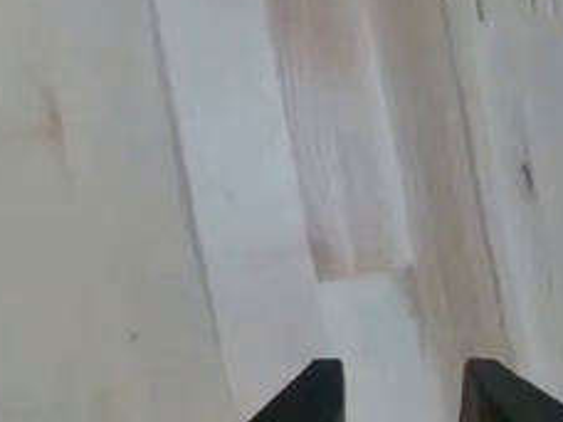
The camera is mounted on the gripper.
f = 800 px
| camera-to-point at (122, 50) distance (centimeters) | 33 |
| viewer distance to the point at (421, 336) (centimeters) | 32 |
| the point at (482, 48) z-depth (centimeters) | 35 |
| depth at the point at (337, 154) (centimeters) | 33 |
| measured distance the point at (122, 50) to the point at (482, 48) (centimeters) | 15 |
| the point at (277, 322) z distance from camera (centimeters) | 32 |
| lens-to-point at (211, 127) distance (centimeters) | 33 |
